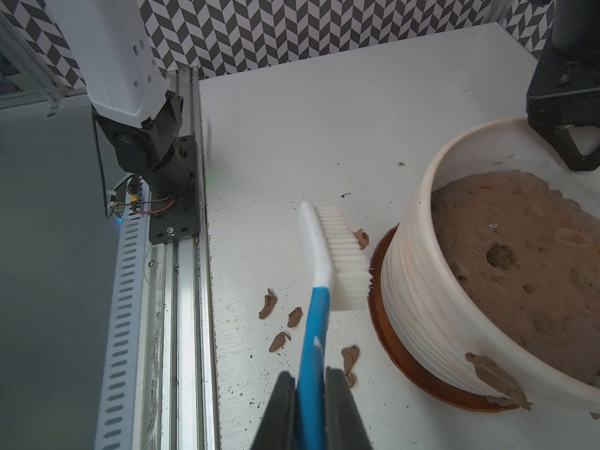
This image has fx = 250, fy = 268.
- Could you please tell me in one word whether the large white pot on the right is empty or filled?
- Filled
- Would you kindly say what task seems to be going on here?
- The gripper seems to be using a brush to clean brown bits off the white surface.
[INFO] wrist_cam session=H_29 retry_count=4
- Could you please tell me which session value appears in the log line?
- H_29
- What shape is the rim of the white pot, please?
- Round
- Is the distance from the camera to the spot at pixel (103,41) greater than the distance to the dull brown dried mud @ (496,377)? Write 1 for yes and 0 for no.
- 1
